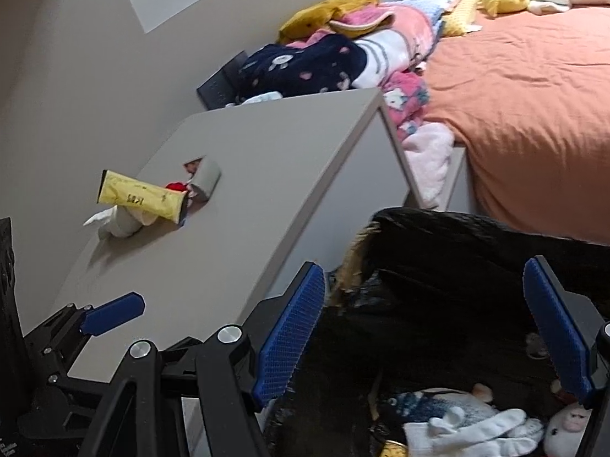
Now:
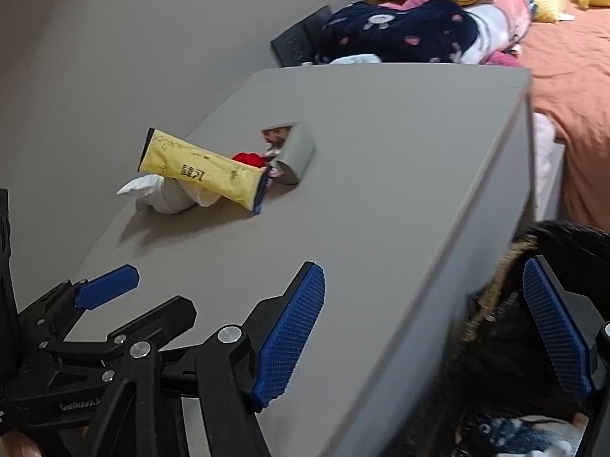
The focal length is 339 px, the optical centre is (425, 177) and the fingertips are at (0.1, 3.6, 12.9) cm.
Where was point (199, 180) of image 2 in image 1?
[140, 205]
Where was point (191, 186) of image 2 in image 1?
[135, 210]
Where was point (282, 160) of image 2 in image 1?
[195, 184]
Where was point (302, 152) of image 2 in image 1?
[209, 177]
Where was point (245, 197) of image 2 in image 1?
[172, 213]
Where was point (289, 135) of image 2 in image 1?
[199, 165]
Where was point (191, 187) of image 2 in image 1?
[135, 211]
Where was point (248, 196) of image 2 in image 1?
[174, 213]
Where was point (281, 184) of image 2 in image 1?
[197, 202]
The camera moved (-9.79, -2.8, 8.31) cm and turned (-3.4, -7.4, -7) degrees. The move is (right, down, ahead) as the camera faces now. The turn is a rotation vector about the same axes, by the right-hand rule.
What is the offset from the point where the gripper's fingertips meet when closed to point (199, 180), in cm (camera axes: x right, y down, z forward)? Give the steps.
In image 1: (140, 205)
Lens distortion: too large to triangulate
Estimated depth ≈ 25.7 cm
Right of the camera ≈ -20.5 cm
Down from the camera ≈ 0.3 cm
From the fingertips = (right, down, depth) − fingertips = (-20.5, 0.3, 25.7) − (0.1, 3.6, 12.9) = (-20.6, -3.3, 12.8) cm
Would the fingertips close on that exact spot? no
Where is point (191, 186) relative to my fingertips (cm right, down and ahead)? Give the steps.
In image 1: (135, 210)
Lens distortion: too large to triangulate
Estimated depth ≈ 26.7 cm
Right of the camera ≈ -22.4 cm
Down from the camera ≈ 0.8 cm
From the fingertips = (right, down, depth) − fingertips = (-22.4, 0.8, 26.7) − (0.1, 3.6, 12.9) = (-22.5, -2.8, 13.8) cm
Would the fingertips close on that exact spot? no
